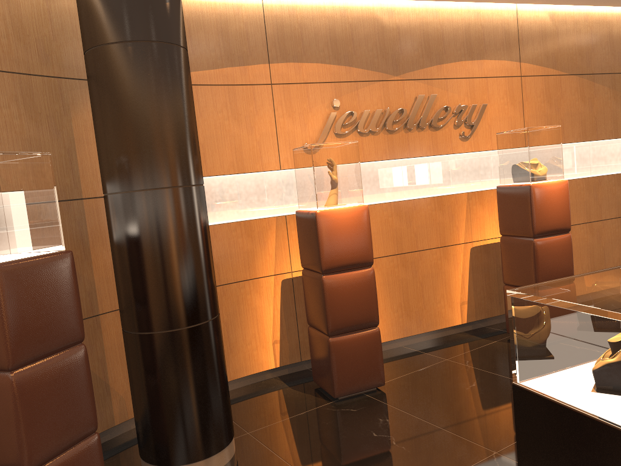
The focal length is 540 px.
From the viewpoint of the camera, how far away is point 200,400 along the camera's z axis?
327 centimetres

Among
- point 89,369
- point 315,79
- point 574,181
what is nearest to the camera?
point 89,369

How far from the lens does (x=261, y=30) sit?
4.63 metres

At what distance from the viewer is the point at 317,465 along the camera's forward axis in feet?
10.8

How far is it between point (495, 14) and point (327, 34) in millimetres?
1929

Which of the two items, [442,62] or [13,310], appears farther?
[442,62]

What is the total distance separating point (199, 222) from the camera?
10.8 ft

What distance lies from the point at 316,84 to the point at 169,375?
288 cm

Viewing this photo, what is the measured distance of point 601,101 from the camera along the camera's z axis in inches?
241

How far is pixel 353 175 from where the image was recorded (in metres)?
4.17

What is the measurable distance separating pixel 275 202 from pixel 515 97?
9.50 feet

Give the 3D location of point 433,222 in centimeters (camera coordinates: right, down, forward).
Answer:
(123, -10, 538)

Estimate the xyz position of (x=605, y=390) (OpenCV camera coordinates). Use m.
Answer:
(0.95, 0.50, 1.72)

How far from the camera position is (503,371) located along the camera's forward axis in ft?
14.6

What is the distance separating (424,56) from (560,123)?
1.84 m

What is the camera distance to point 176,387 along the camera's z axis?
10.5 ft

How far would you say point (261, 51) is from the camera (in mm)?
4636

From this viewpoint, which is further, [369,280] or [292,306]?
[292,306]

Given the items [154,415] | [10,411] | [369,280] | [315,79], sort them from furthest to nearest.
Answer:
1. [315,79]
2. [369,280]
3. [154,415]
4. [10,411]

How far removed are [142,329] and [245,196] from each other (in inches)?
69.1

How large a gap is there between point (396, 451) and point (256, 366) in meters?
1.72

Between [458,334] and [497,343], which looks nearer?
[497,343]

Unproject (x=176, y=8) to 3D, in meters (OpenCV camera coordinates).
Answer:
(-0.80, -1.33, 3.20)
